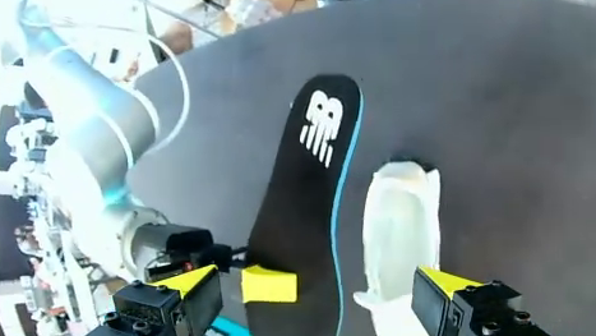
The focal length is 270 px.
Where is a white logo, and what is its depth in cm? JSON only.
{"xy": [324, 111], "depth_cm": 20.6}
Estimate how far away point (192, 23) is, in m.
1.293
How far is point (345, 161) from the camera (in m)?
0.189
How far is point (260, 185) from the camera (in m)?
0.486
